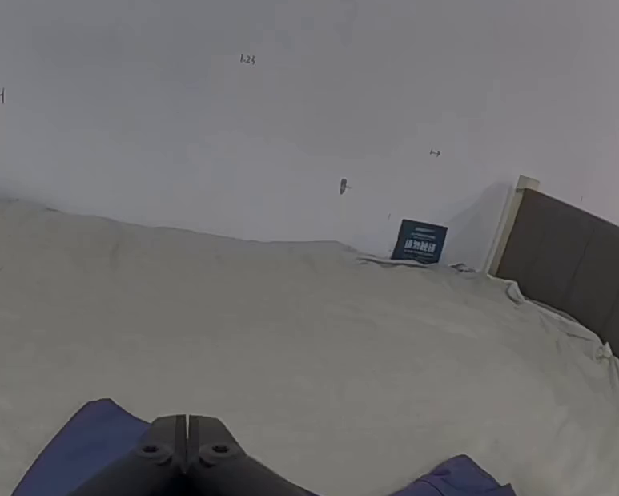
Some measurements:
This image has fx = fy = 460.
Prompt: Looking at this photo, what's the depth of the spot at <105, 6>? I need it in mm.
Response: 951

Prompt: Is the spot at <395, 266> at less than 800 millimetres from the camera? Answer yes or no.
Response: No

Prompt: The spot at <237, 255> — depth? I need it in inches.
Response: 41.5

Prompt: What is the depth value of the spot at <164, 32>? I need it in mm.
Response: 1022

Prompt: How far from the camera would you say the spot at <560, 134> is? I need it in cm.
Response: 149.5

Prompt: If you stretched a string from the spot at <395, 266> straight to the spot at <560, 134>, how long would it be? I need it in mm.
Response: 841

